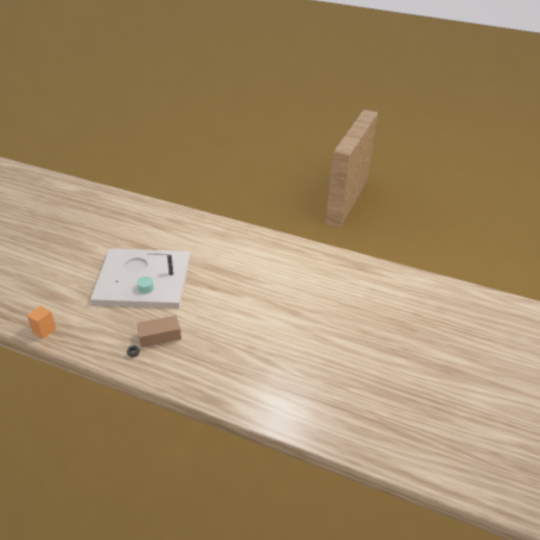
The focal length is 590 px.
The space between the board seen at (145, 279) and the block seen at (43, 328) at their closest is 8.0 centimetres.
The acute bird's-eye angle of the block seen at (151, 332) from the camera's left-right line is 18°.
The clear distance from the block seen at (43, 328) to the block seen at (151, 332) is 15.0 centimetres.
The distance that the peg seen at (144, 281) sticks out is 1.8 centimetres.
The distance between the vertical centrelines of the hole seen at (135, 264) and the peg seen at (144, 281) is 7.8 centimetres.
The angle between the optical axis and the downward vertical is 51°.
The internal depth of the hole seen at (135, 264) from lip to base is 0.7 centimetres.
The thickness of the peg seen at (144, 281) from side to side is 3.1 centimetres.
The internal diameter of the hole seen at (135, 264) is 4.8 centimetres.
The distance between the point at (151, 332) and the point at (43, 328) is 19.2 centimetres.
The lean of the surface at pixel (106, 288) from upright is 90°.
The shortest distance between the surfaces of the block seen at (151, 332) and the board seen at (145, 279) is 4.6 centimetres.
